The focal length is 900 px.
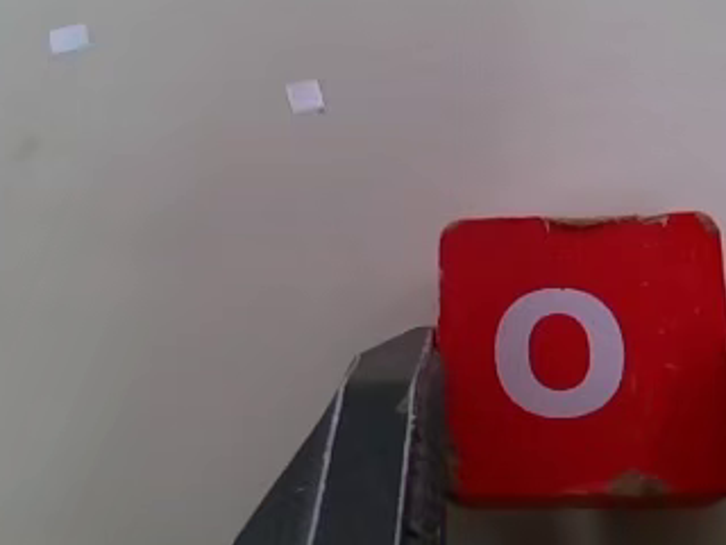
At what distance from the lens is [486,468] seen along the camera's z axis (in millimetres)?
95

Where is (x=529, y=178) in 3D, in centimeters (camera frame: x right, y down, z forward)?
(2.1, -1.2, 11.0)

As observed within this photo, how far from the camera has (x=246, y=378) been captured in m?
0.104

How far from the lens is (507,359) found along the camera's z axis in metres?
0.098

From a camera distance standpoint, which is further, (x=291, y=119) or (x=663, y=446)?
(x=291, y=119)

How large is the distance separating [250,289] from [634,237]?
46 mm

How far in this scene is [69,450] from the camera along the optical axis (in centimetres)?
10.6

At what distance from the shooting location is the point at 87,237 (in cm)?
11.7

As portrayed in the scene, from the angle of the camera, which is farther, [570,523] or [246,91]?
[246,91]

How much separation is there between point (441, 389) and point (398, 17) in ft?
0.185

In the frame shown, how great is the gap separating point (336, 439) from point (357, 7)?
2.82 inches

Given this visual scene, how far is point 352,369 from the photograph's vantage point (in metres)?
0.093

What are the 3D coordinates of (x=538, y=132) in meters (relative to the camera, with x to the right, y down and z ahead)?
(0.022, -0.018, 0.113)

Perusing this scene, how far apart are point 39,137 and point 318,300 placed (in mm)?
47

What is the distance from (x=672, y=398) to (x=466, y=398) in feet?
0.073

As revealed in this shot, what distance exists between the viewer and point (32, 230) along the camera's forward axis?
118mm

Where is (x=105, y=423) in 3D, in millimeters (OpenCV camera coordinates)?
(-30, 18, 106)

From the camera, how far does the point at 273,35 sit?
0.127 meters

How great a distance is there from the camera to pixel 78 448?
0.106 m
